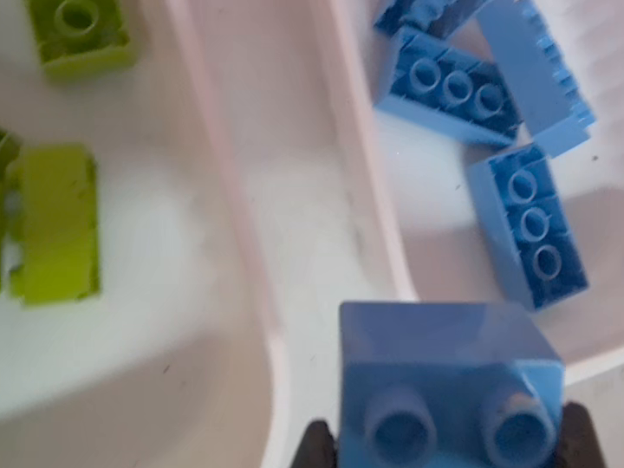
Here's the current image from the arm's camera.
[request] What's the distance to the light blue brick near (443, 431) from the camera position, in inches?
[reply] 3.3 in
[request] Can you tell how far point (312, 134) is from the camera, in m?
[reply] 0.253 m
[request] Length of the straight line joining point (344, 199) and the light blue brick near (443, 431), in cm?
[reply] 17.4 cm
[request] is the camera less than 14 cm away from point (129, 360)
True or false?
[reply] false
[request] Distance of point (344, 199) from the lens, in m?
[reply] 0.253 m
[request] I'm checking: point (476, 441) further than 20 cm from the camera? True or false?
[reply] false
